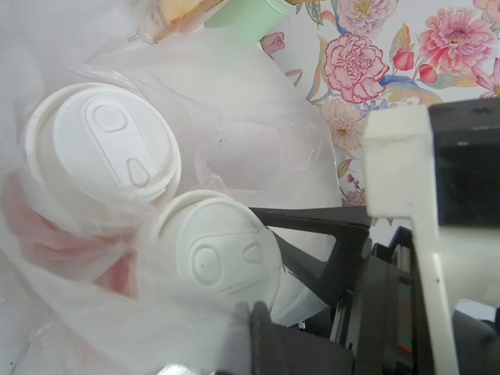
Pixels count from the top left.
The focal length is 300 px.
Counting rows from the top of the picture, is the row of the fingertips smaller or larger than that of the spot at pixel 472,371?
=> smaller
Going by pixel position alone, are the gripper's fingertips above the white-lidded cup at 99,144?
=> no
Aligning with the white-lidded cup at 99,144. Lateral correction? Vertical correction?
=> left by 78 mm, then up by 24 mm
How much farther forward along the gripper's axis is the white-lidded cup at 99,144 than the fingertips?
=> 75 mm
